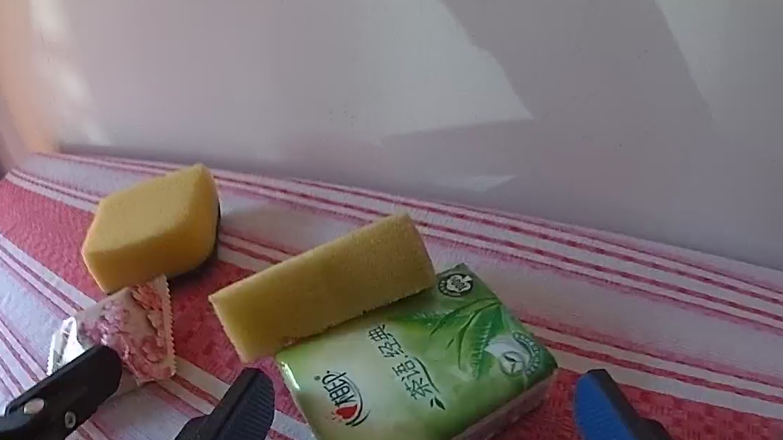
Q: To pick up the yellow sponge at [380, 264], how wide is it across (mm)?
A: 24 mm
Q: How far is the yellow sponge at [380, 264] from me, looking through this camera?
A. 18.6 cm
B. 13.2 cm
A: B
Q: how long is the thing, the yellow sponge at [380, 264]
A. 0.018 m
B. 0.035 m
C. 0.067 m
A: C
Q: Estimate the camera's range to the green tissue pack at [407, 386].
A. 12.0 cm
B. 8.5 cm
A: A
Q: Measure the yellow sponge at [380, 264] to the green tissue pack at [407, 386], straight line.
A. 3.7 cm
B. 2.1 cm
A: A
